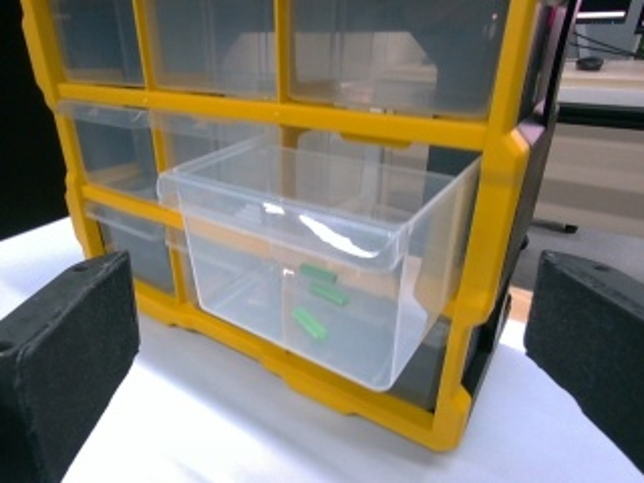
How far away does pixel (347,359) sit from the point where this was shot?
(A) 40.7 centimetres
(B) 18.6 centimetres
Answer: B
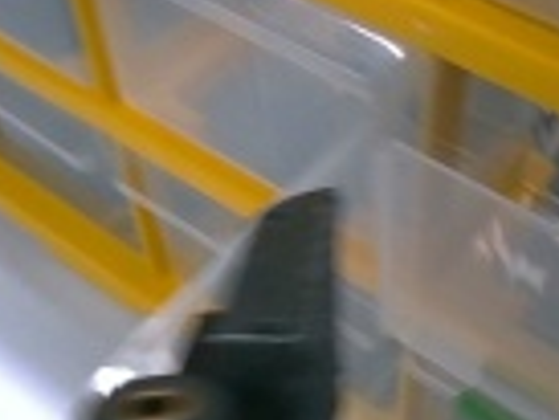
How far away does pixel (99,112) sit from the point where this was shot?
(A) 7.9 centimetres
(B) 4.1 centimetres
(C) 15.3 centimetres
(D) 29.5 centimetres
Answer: D
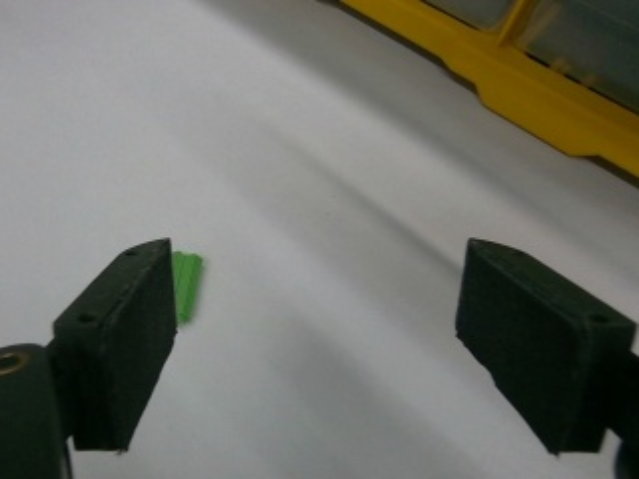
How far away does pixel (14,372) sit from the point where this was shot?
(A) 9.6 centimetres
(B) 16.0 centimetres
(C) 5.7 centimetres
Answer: C
